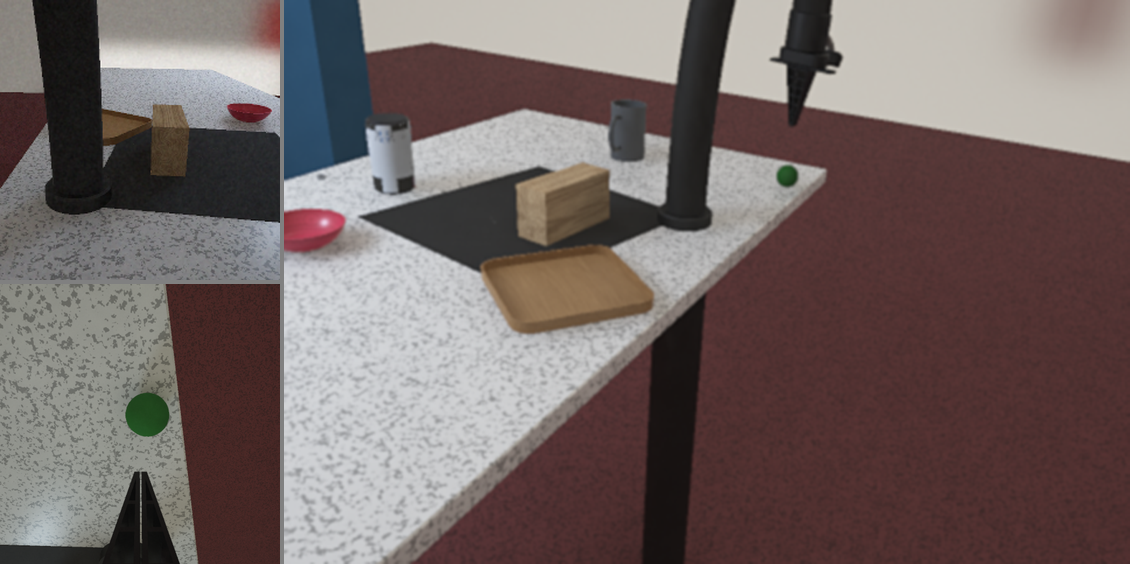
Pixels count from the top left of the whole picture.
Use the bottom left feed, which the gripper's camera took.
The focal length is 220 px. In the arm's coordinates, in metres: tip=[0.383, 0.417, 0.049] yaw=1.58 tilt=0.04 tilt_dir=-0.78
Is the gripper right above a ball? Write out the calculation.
Ball: at (147, 414)
Going straight down, the gripper lands at: (142, 422)
Offset right in the picture ≈ 0.004 m
Offset up in the picture ≈ 0.006 m
Picture right, in the arm's axes = (cos(yaw), sin(yaw)) = (cos(1.58), sin(1.58)) = (-0.009, 1.000)
Picture up, in the arm's axes = (-sin(yaw), cos(yaw)) = (-1.000, -0.009)
Move = offset right × picture right + offset up × picture up = 0.004 × (-0.009, 1.000) + 0.006 × (-1.000, -0.009) = (-0.006, 0.004) m
Goal = tip + move = (0.383, 0.417) + (-0.006, 0.004) = (0.377, 0.421) m
Length of the move = √((-0.006)² + 0.004²) = 0.007 m
Lined up (within 0.02 m)? 0.007 < 0.02, so yes
